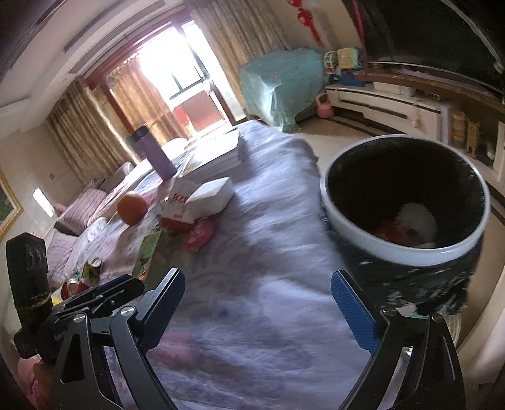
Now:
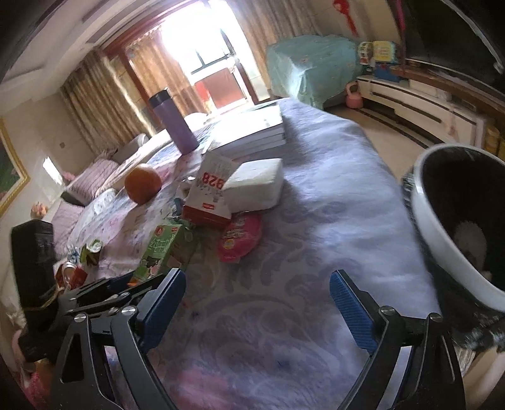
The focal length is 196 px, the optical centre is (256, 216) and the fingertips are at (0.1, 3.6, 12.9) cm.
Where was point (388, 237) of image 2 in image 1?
[296, 220]
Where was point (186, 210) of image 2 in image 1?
[162, 220]
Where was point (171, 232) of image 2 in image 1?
[154, 237]
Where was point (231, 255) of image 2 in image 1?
[192, 247]
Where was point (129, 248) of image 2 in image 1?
[124, 259]
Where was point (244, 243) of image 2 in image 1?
[200, 238]
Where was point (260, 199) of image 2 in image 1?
[210, 207]
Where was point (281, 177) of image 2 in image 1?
[230, 190]
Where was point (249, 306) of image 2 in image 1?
[205, 280]
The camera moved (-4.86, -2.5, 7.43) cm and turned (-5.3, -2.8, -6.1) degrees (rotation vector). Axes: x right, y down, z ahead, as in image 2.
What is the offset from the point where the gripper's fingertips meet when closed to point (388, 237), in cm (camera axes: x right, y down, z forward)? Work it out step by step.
Match in image 1: (296, 220)
Lens distortion: too large to triangulate
Depth by eye ≈ 12.3 cm
Right of the camera ≈ 10.0 cm
Down from the camera ≈ 1.6 cm
From the fingertips = (right, down, depth) - fingertips = (10.0, 1.6, 12.3) - (0.1, 3.6, 12.9) = (9.9, -2.0, -0.6) cm
Between the fingers? no
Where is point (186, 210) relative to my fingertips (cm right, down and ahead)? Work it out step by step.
Match in image 1: (162, 220)
Lens distortion: small
Corrected for the turn = (162, 220) rotated by (5.3, 2.8, 6.1) degrees = (174, 193)
Shift in y = 193 - 210 = -17 px
Pixels from centre = 193 - 216 = -23 px
Depth = (focal length * move down - pixels from centre * move ahead) / shift = (196 * (-2.5) - (-23) * 7.43) / (-17) = (-490 - (-170.89)) / (-17) = -319.11 / (-17) = 18.8 cm
Right of the camera ≈ -7.0 cm
Down from the camera ≈ -0.6 cm
From the fingertips = (right, down, depth) - fingertips = (-7.0, -0.6, 18.8) - (0.1, 3.6, 12.9) = (-7.1, -4.2, 5.9) cm
Between the fingers? no
